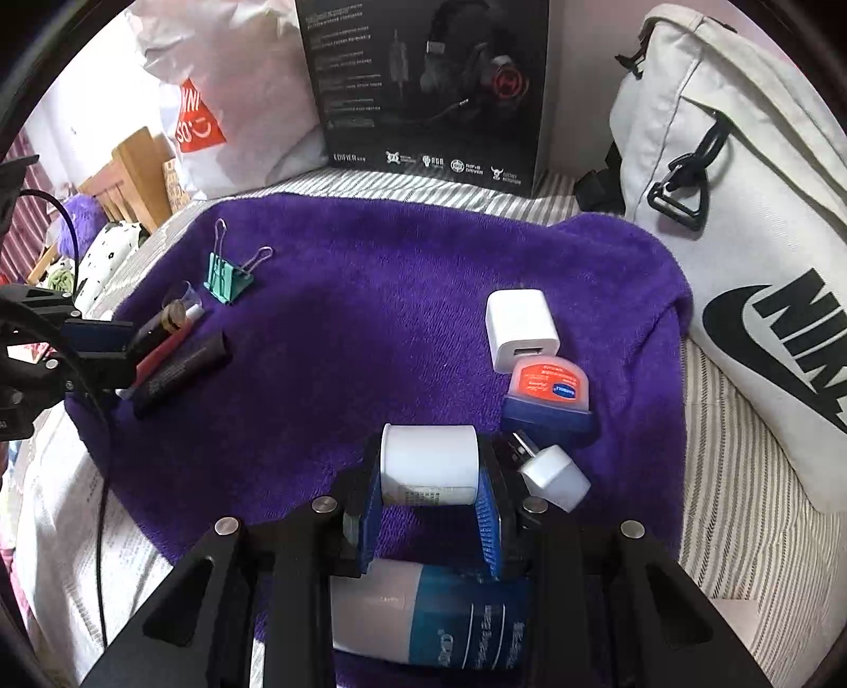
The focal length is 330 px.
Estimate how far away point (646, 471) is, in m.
0.097
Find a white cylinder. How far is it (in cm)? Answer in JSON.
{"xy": [430, 460], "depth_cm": 9.9}
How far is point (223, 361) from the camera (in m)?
0.155
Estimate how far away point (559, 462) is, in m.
0.099
